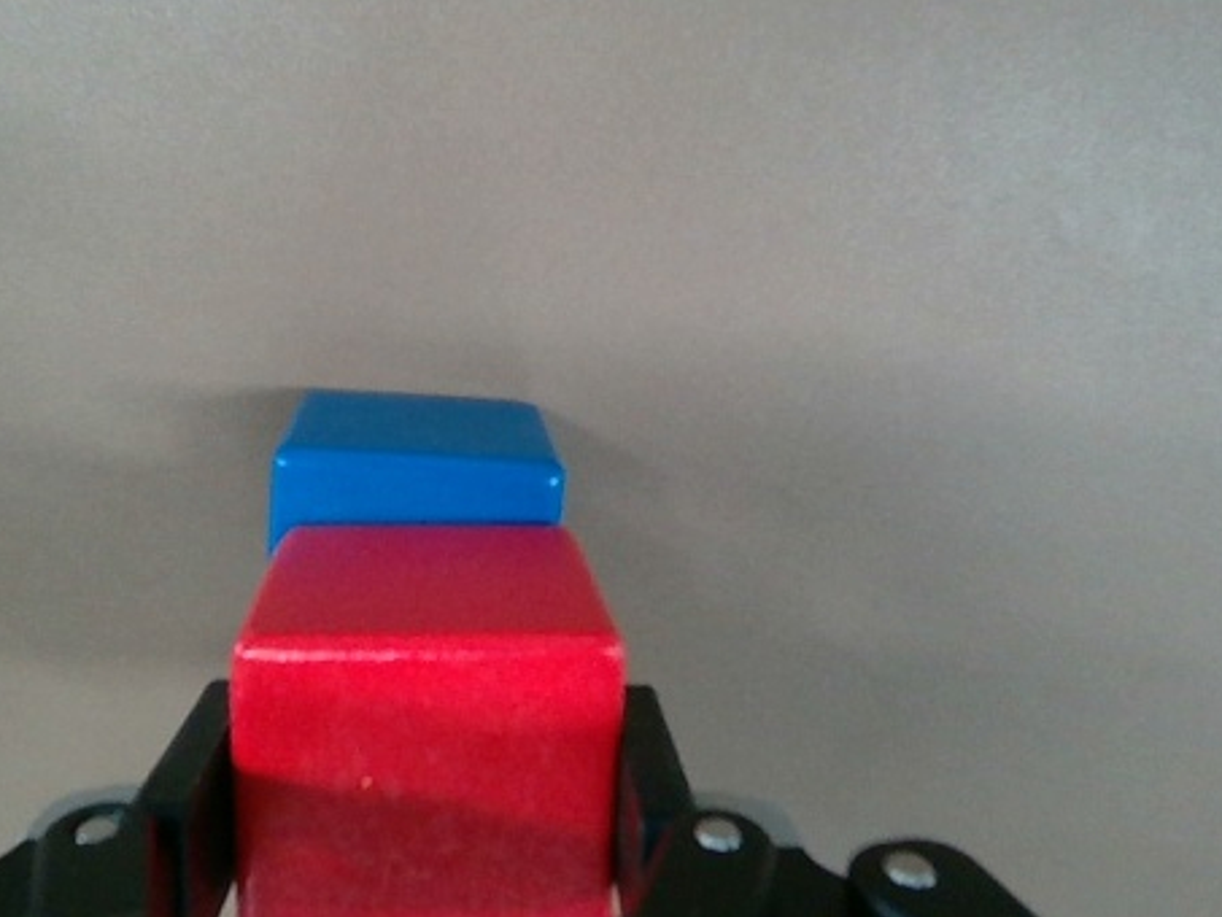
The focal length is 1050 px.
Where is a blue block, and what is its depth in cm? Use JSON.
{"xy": [422, 462], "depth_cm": 17.4}
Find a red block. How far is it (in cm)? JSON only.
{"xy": [422, 753], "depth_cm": 13.0}
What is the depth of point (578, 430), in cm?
22.1
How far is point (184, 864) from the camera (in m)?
0.124
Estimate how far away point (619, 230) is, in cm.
21.4
